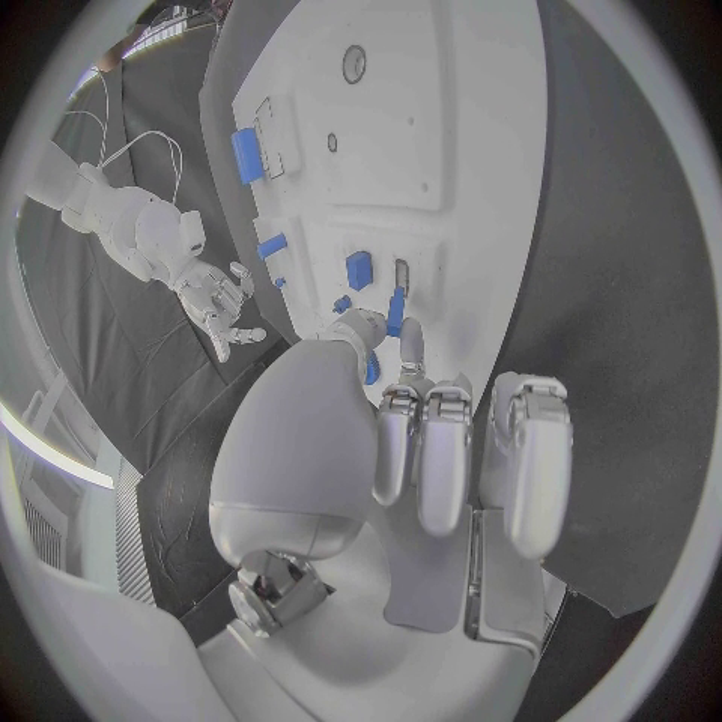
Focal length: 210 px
How far into the scene is the spot at (256, 169), counting from the camera, in cm? Approx. 20.6 cm
Next: depth of the spot at (263, 205) minus depth of the spot at (470, 262). [cm] Approx. 16.1 cm
How far is the spot at (224, 417) from where the picture was taken, in cm? Approx. 103.3 cm
Compute the norm of the vector from the spot at (256, 169) to the spot at (263, 205). [cm] Approx. 6.7 cm
